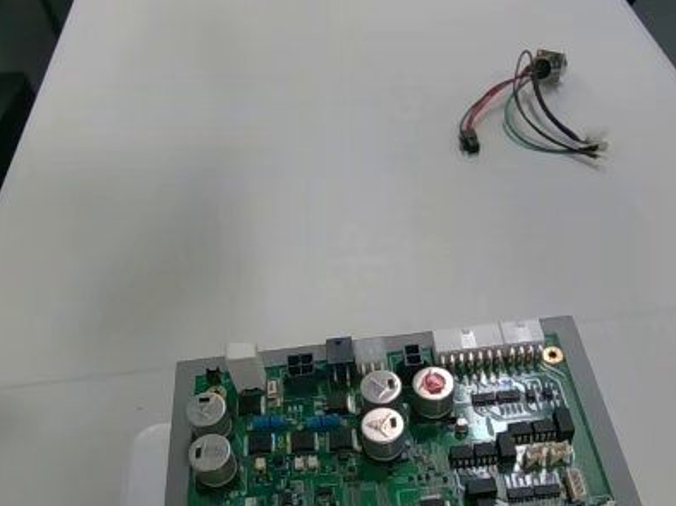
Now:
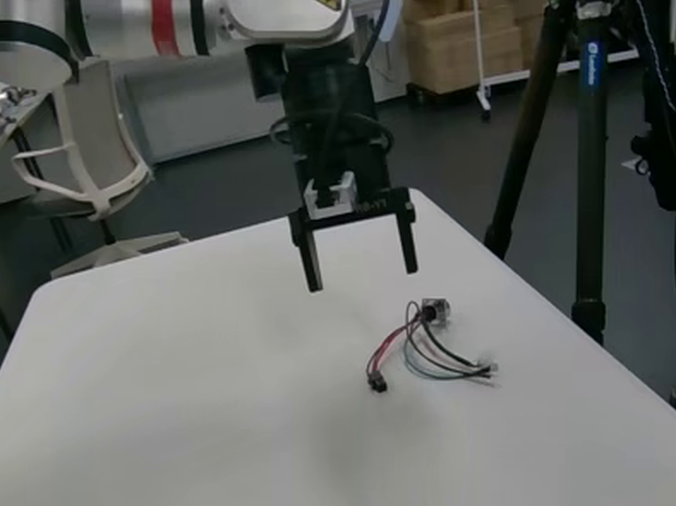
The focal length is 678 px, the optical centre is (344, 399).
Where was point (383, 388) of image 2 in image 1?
[475, 150]
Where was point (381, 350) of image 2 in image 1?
[480, 104]
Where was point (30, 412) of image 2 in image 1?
[86, 113]
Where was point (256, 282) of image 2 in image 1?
out of view
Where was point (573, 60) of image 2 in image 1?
out of view
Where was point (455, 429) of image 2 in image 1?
[547, 210]
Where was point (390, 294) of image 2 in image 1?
[499, 36]
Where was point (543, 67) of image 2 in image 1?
out of view
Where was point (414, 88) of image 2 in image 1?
out of view
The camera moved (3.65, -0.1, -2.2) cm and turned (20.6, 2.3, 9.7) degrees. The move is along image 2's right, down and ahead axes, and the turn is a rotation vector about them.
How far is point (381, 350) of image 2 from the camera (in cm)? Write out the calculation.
In image 1: (480, 104)
Lens distortion: small
With the camera's turn undone = (480, 104) rotated by (-20.6, -2.3, -9.7) degrees = (414, 350)
Shift in x = 414 - 381 = 33 px
Pixels from centre = 414 - 344 = 70 px
Depth = (focal length × move right - pixels from centre × move ahead) / shift = (678 × 3.65 - 70 × (-2.2)) / 33 = (2474.7 - (-154)) / 33 = 2628.7 / 33 = 79.7 cm
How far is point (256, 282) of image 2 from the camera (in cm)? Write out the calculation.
In image 1: out of view, so can't triangulate
Depth ≈ 104.1 cm
